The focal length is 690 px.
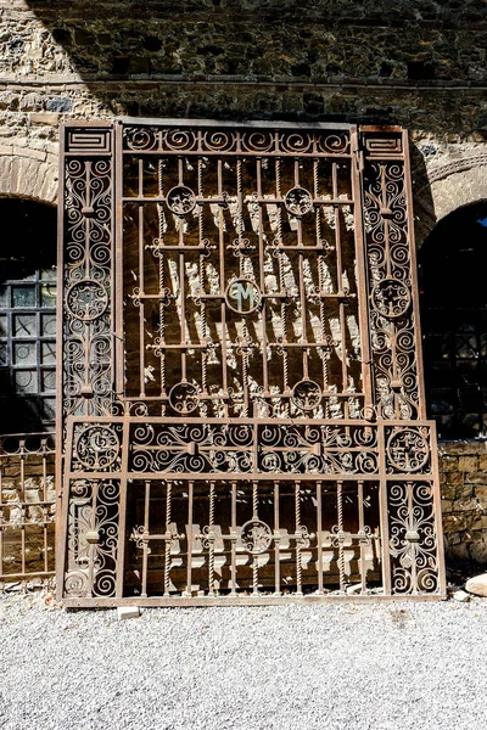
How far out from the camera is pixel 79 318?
4.65 m

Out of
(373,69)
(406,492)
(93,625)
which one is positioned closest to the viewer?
(93,625)

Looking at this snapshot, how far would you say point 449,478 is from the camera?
530cm

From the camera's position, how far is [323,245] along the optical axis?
500cm

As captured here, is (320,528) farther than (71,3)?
No

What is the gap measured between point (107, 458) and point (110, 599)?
87 cm

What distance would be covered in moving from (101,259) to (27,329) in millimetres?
999

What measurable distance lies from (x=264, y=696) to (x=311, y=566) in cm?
204

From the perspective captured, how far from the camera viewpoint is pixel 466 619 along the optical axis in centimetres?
391

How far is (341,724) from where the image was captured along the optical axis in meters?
2.66

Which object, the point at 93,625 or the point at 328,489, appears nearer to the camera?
the point at 93,625

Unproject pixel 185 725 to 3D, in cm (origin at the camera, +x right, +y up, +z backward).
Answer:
(-22, -140, -266)

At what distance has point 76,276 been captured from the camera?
4707mm

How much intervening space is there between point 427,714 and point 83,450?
2.57 m

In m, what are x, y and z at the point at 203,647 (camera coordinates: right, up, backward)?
(-0.20, -1.42, -3.46)

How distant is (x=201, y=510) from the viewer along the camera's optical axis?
4898mm

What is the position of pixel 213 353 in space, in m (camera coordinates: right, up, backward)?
(-0.22, 0.09, -5.06)

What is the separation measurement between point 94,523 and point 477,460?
2.97 m

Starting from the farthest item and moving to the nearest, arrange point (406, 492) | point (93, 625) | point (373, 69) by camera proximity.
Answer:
point (373, 69) > point (406, 492) > point (93, 625)

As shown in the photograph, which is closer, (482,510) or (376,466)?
(376,466)

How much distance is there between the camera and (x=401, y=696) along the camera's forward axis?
114 inches

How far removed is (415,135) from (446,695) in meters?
4.00

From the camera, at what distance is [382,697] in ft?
9.48
